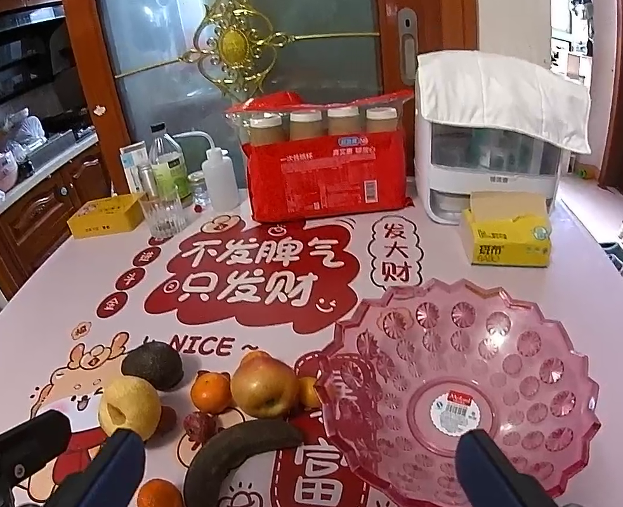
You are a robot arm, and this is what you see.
the point at (174, 287) depth from viewpoint (inches): 23
the point at (56, 159) depth from viewpoint (inches): 61
the point at (185, 304) depth from viewpoint (inches): 22
the point at (486, 295) depth from viewpoint (inches): 16
